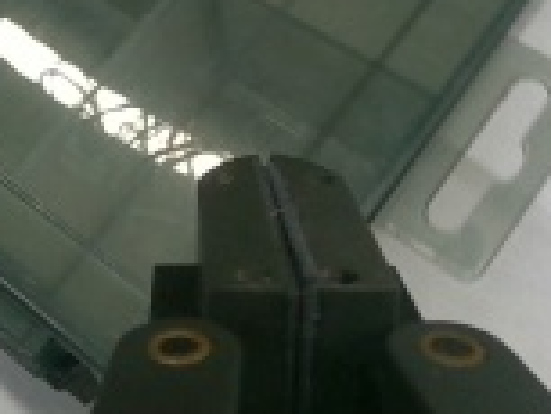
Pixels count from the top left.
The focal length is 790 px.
Prompt: In this image, which is closer: the surface at x=426, y=361 or the surface at x=541, y=221?
Response: The surface at x=426, y=361

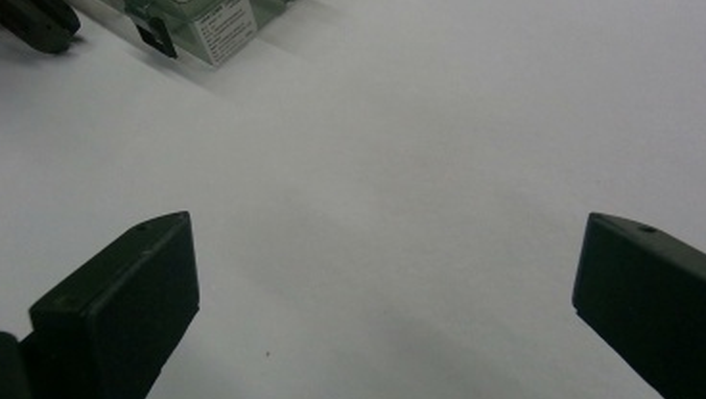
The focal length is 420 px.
Prompt: In this image, which is closer: the surface at x=611, y=131 or the surface at x=564, y=258?
Response: The surface at x=564, y=258

